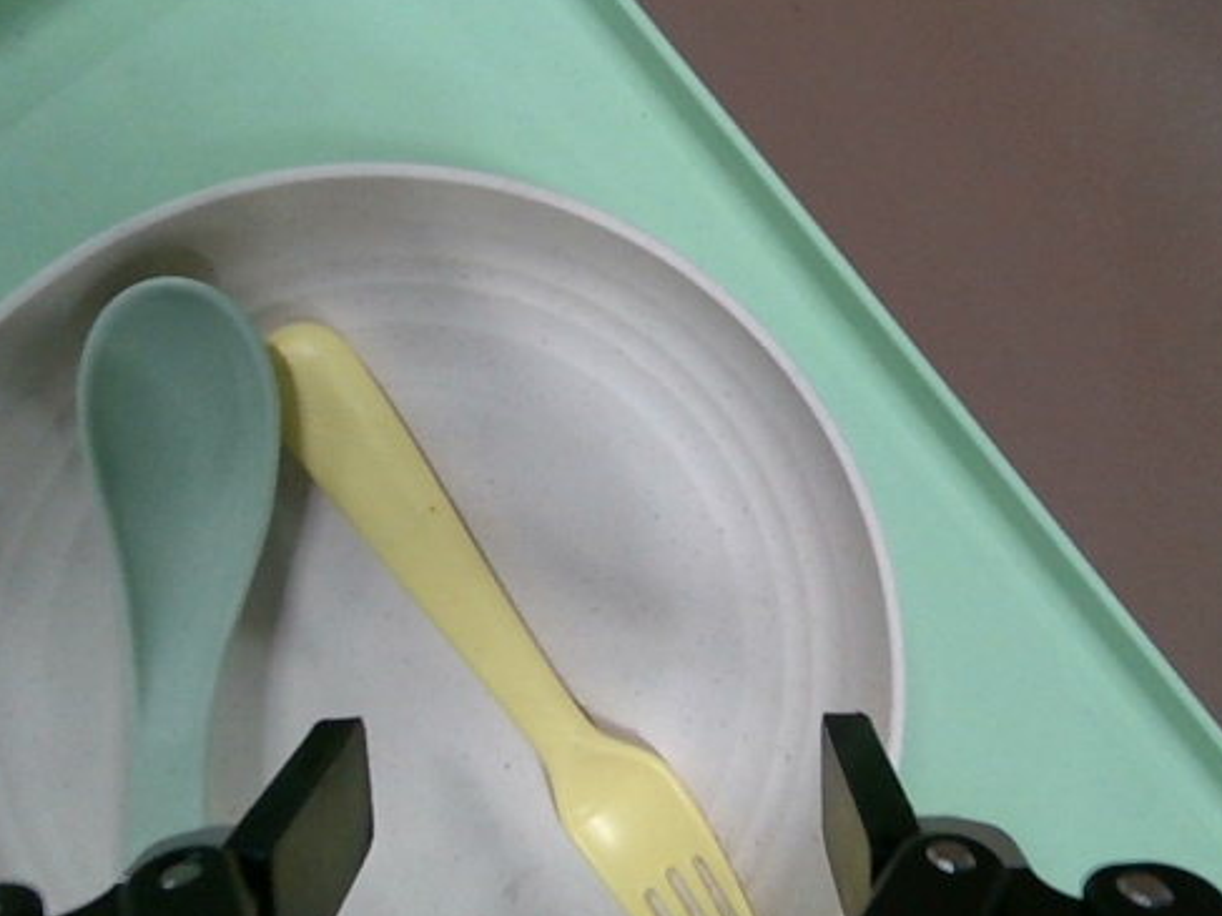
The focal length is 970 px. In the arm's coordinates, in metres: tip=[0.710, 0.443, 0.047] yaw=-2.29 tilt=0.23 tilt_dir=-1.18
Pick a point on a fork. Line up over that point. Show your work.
Fork: pixel (631, 814)
Spot straight below the gripper: (589, 716)
Offset right in the picture ≈ 0.009 m
Offset up in the picture ≈ -0.020 m
Picture right, in the arm's axes = (cos(yaw), sin(yaw)) = (cos(-2.29), sin(-2.29)) = (-0.659, -0.752)
Picture up, in the arm's axes = (-sin(yaw), cos(yaw)) = (0.752, -0.659)
Move = offset right × picture right + offset up × picture up = 0.009 × (-0.659, -0.752) + (-0.020) × (0.752, -0.659) = (-0.021, 0.006) m
New position = tip + move = (0.710, 0.443) + (-0.021, 0.006) = (0.689, 0.449) m
Length of the move = √((-0.021)² + 0.006²) = 0.022 m
Already lined up (within 0.02 m)? 0.022 ≥ 0.02, so no
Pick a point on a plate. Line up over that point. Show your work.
Plate: pixel (651, 480)
Spot straight below the gripper: (589, 716)
Offset right in the picture ≈ 0.014 m
Offset up in the picture ≈ 0.048 m
Picture right, in the arm's axes = (cos(yaw), sin(yaw)) = (cos(-2.29), sin(-2.29)) = (-0.659, -0.752)
Picture up, in the arm's axes = (-sin(yaw), cos(yaw)) = (0.752, -0.659)
Move = offset right × picture right + offset up × picture up = 0.014 × (-0.659, -0.752) + 0.048 × (0.752, -0.659) = (0.027, -0.042) m
New position = tip + move = (0.710, 0.443) + (0.027, -0.042) = (0.737, 0.401) m
Length of the move = √(0.027² + (-0.042)²) = 0.050 m
Already lined up (within 0.02 m)? 0.050 ≥ 0.02, so no
